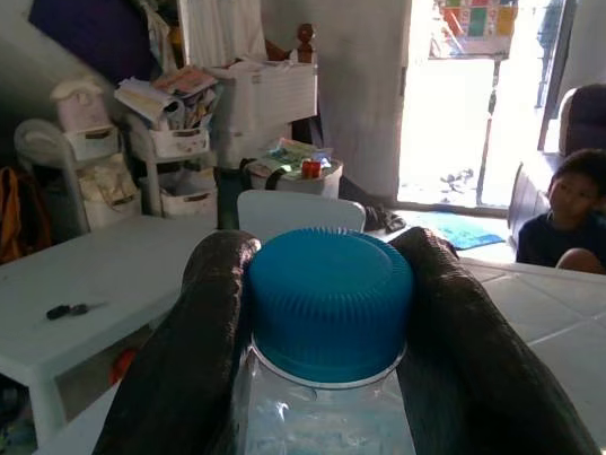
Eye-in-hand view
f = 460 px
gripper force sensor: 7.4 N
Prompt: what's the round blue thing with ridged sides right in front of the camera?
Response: it's a screw-on lid.

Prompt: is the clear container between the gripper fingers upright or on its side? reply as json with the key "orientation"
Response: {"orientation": "upright"}

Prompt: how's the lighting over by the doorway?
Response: very bright, overexposed

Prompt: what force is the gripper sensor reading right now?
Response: the gripper force sensor reads 7.4 N.

Prompt: Need depth of the blue cap at [328, 304] from the camera. No need to be exact.
Response: 7 cm

